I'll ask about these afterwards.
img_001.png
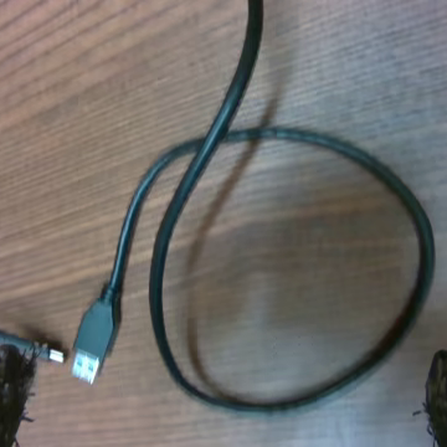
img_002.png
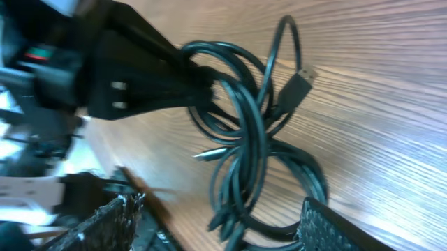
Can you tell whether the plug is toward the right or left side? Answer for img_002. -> Right.
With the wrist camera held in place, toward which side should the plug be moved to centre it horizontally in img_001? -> Right.
